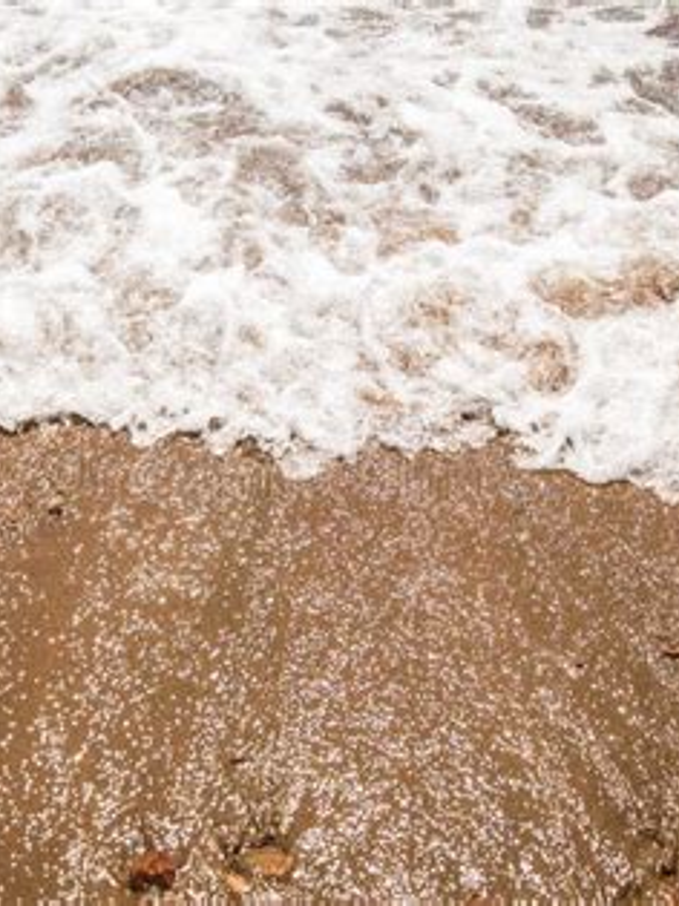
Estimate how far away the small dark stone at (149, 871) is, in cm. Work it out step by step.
Endpoints: (126, 871), (178, 871)
Actual span ≈ 13.9 cm
Span in the image = 178 - 126 = 52 px
Focal length ≈ 940 px
Depth = focal length × actual span / span in the image = 940 × 13.9 / 52 = 251.3 cm
